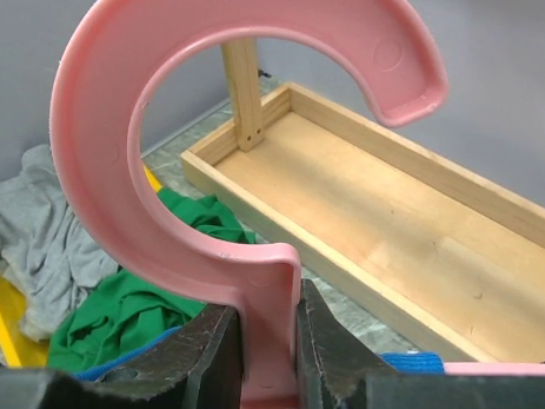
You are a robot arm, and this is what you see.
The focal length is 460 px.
How much more depth does point x=536, y=219 have than point x=245, y=361?
[a] 0.98 meters
[b] 0.50 meters
[c] 1.94 meters
Answer:
[b]
Is it more than 0.2 meters from the camera to point x=299, y=265?
[a] Yes
[b] No
Answer:
[b]
Depth estimate for point x=219, y=282, please.
[a] 0.23 meters
[b] 0.02 meters
[c] 0.11 meters
[d] 0.05 meters
Answer:
[c]
Let me know the depth of point x=403, y=183.
[a] 1.21 meters
[b] 0.68 meters
Answer:
[b]
what is distance of point x=47, y=169 to the camera
[a] 0.21 meters
[b] 0.37 meters
[c] 0.65 meters
[d] 0.12 meters
Answer:
[c]
